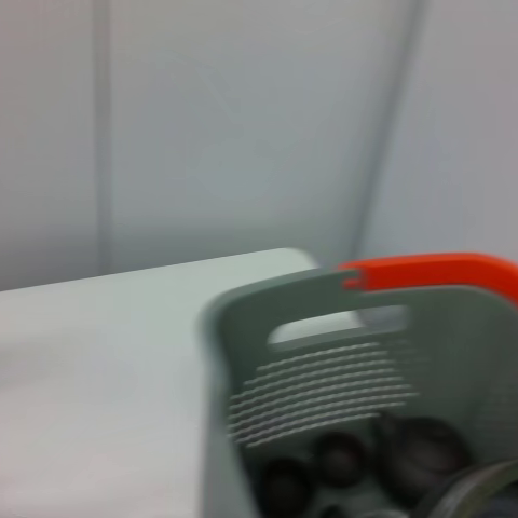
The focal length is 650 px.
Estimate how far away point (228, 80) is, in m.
0.693
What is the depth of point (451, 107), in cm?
66.5
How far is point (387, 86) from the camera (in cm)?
76.1
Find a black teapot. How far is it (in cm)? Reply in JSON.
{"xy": [420, 452], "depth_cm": 52.4}
